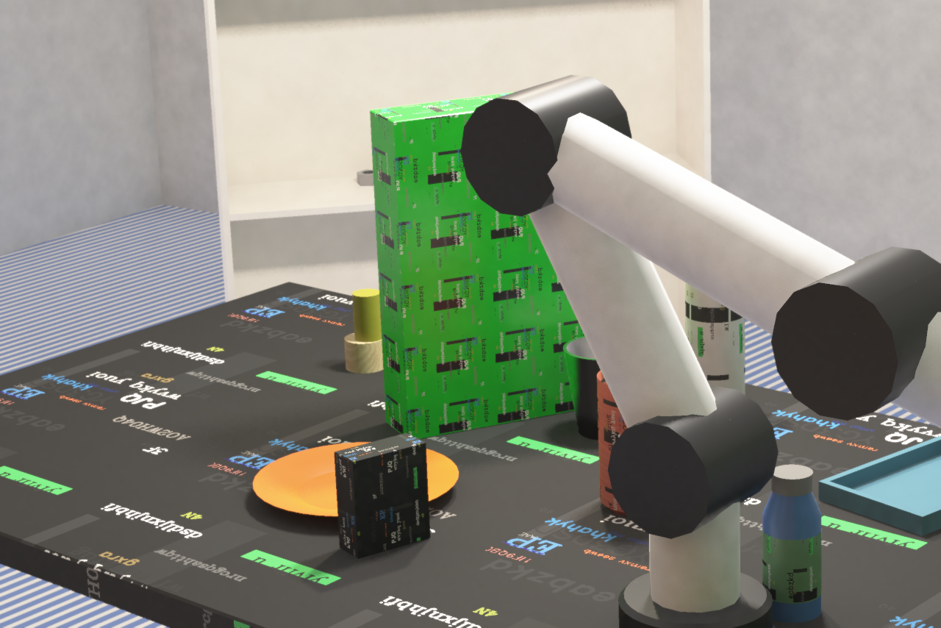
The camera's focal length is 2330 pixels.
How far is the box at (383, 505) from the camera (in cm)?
186.4
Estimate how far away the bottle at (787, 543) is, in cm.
165.9
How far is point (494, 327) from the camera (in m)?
2.093
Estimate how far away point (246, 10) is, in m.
3.402
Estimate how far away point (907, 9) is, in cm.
465.7
